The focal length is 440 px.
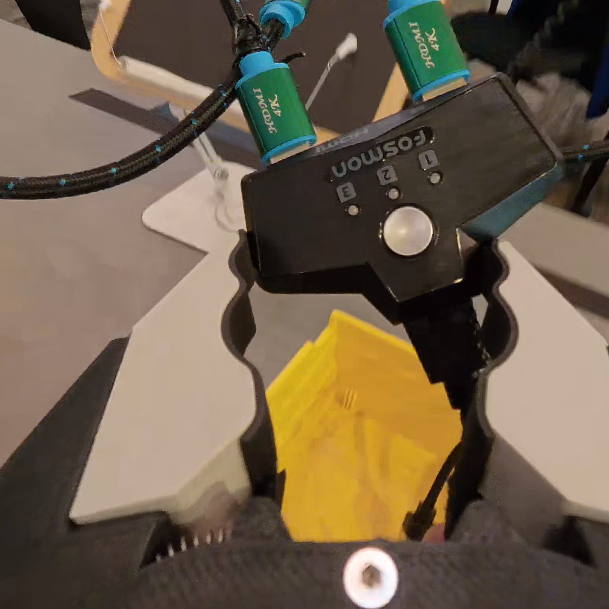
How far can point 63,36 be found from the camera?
1241 mm

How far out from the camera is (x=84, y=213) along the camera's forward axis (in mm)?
574

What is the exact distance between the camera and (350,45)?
1.196 feet

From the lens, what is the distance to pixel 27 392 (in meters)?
0.41

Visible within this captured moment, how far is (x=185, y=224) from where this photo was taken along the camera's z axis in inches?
21.89

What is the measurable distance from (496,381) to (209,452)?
0.05m

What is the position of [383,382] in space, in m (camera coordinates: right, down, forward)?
(0.065, 0.060, 0.343)

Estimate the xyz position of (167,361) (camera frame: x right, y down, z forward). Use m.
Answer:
(-0.025, 0.010, 0.089)

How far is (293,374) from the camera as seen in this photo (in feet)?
0.99

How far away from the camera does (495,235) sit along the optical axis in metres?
0.13

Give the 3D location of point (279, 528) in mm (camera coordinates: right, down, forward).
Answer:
(-3, 29, 61)

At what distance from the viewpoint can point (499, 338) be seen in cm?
9.5

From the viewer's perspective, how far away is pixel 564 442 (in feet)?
0.21
